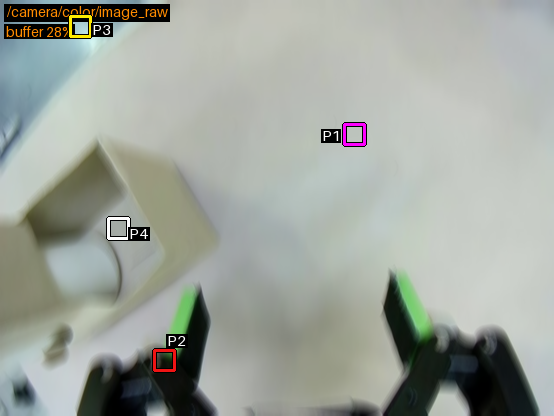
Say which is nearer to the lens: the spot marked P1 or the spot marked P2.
the spot marked P2
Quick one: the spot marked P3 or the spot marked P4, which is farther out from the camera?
the spot marked P3
